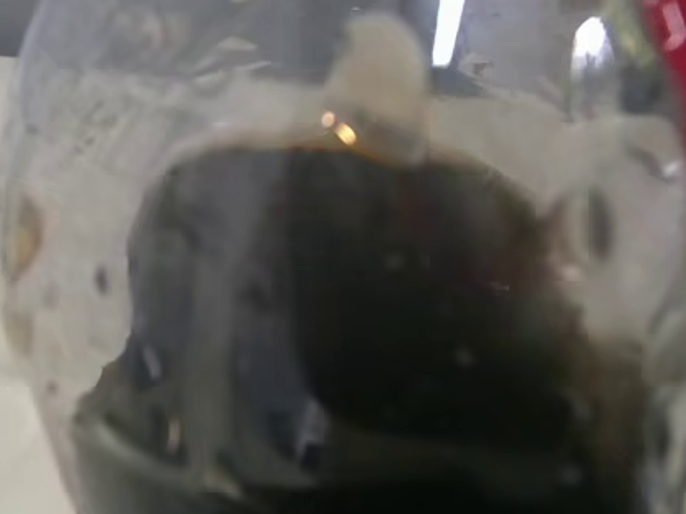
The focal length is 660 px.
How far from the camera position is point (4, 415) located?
8.68 inches

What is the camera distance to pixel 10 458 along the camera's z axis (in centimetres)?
20.6

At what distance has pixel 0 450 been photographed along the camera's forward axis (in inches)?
8.19

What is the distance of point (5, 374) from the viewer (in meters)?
0.238
